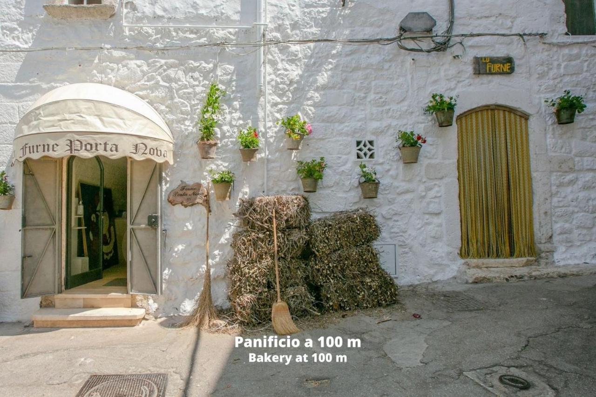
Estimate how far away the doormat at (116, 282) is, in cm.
659.8
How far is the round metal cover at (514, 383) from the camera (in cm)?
343.4
